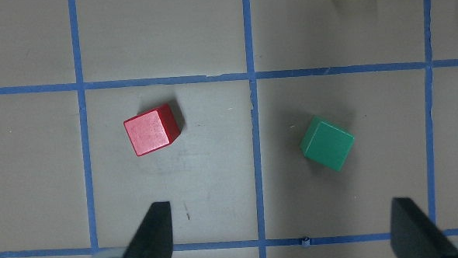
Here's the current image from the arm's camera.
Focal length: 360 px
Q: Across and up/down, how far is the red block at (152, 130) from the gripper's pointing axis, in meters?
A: The alignment correction needed for the red block at (152, 130) in the tool frame is 0.136 meters left and 0.040 meters down.
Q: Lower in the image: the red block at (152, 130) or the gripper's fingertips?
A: The gripper's fingertips are lower in the image.
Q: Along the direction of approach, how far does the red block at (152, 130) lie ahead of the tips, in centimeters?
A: It's 29.0 centimeters.
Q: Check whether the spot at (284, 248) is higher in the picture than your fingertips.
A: No.
